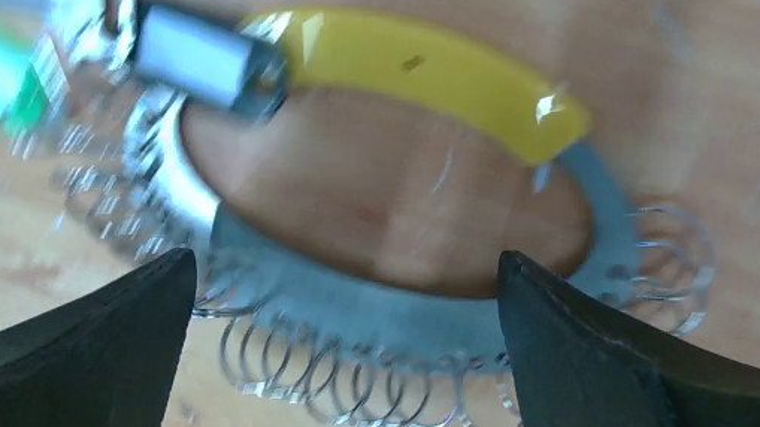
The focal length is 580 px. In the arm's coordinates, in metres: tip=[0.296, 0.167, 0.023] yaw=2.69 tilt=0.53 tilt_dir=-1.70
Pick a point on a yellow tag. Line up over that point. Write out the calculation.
Yellow tag: at (414, 61)
Where the gripper would land: (351, 249)
Gap right in the picture ≈ 0.016 m
Gap up in the picture ≈ 0.051 m
Picture right, in the arm's axes = (cos(yaw), sin(yaw)) = (cos(2.69), sin(2.69)) = (-0.900, 0.436)
Picture up, in the arm's axes = (-sin(yaw), cos(yaw)) = (-0.436, -0.900)
Move = gap right × picture right + gap up × picture up = 0.016 × (-0.900, 0.436) + 0.051 × (-0.436, -0.900) = (-0.037, -0.039) m
Goal = tip + move = (0.296, 0.167) + (-0.037, -0.039) = (0.259, 0.128) m
Distance to move = √((-0.037)² + (-0.039)²) = 0.054 m
Lined up before moving (within 0.02 m)? 0.054 ≥ 0.02, so no
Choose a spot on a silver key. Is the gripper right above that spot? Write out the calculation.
Silver key: at (85, 2)
Where the gripper would land: (351, 249)
Gap right in the picture ≈ -0.065 m
Gap up in the picture ≈ 0.064 m
Picture right, in the arm's axes = (cos(yaw), sin(yaw)) = (cos(2.69), sin(2.69)) = (-0.900, 0.436)
Picture up, in the arm's axes = (-sin(yaw), cos(yaw)) = (-0.436, -0.900)
Move = gap right × picture right + gap up × picture up = -0.065 × (-0.900, 0.436) + 0.064 × (-0.436, -0.900) = (0.031, -0.086) m
Goal = tip + move = (0.296, 0.167) + (0.031, -0.086) = (0.327, 0.081) m
Distance to move = √(0.031² + (-0.086)²) = 0.091 m
Lined up (within 0.02 m)? 0.091 ≥ 0.02, so no
